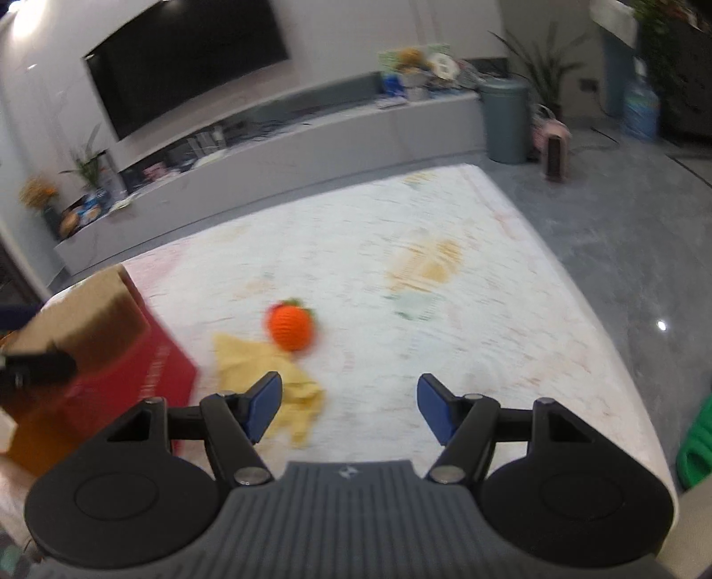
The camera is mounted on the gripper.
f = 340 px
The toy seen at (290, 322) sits 29.0 centimeters from the camera.
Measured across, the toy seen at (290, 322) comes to 4.2 centimeters.
